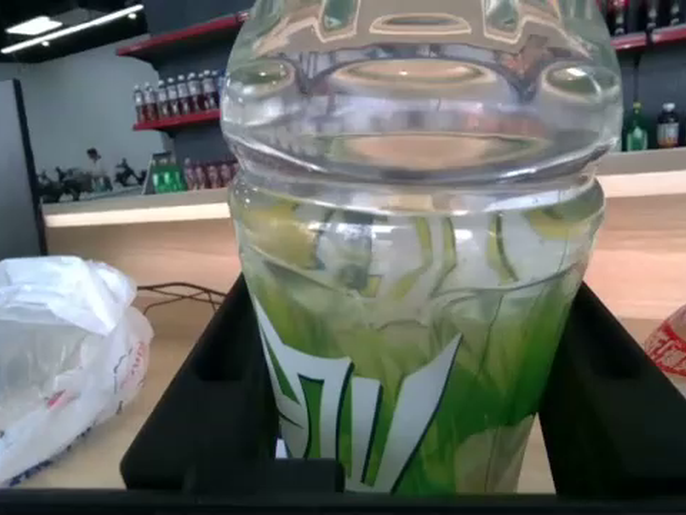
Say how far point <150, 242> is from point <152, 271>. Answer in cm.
Approximately 5.5 cm
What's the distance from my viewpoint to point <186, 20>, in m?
Approximately 2.144 m
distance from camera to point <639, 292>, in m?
Approximately 0.486 m
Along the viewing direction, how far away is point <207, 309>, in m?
Approximately 0.732 m
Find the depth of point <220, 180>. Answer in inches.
Approximately 90.4 in
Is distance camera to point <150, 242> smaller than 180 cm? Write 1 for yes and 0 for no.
1
